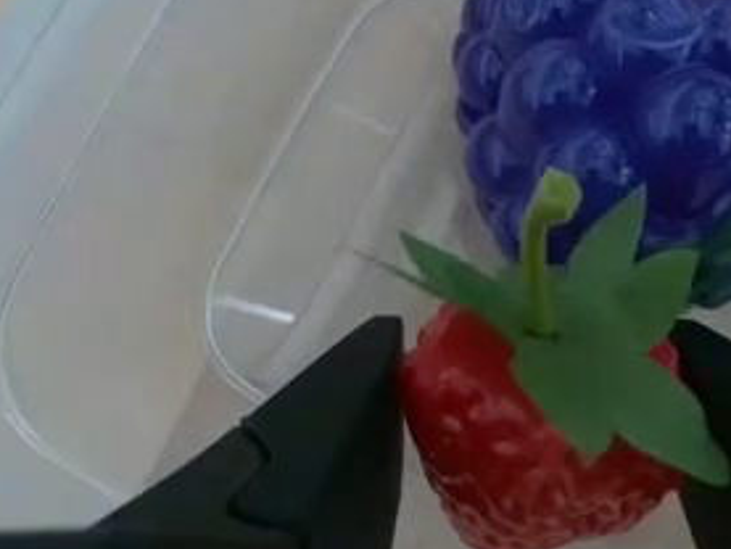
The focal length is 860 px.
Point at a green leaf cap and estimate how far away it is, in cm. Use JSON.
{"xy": [605, 328], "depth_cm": 8.7}
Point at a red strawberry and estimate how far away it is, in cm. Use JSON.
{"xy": [526, 460], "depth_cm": 8.5}
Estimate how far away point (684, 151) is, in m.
0.099
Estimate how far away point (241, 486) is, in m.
0.064
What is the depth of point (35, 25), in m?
0.149
